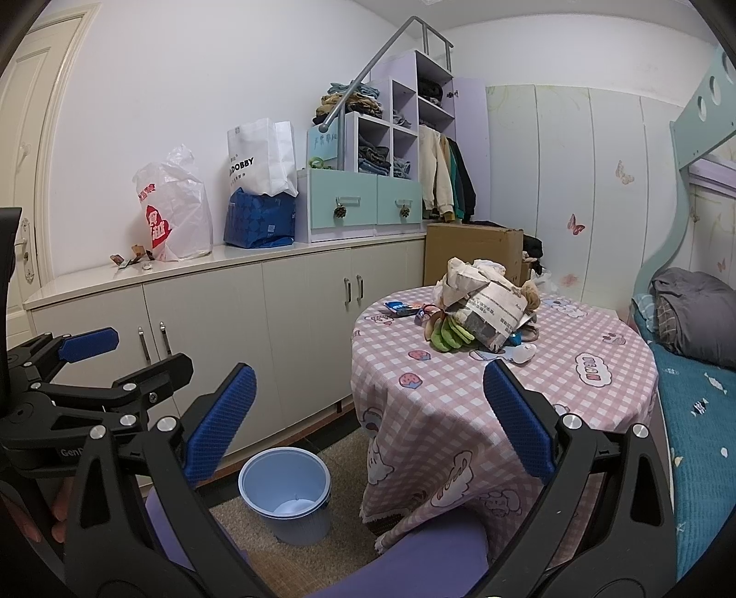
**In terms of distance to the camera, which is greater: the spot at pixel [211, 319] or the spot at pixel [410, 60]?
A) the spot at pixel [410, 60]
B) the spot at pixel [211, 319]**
A)

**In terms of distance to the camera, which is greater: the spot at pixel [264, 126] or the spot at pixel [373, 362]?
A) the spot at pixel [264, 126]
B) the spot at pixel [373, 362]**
A)

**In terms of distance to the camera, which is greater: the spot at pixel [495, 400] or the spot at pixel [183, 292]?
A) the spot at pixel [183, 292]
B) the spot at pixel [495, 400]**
A)

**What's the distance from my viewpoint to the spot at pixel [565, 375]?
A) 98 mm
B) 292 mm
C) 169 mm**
B)

